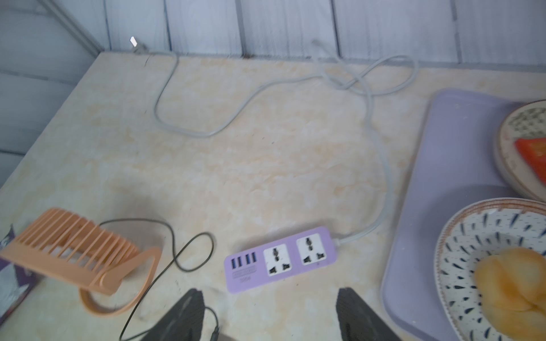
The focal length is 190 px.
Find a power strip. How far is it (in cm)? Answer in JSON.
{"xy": [291, 256], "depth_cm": 26.1}
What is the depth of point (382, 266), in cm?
26.6
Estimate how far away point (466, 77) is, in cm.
35.6
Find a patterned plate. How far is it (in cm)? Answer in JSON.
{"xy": [493, 225], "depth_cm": 24.5}
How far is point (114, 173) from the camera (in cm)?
39.3
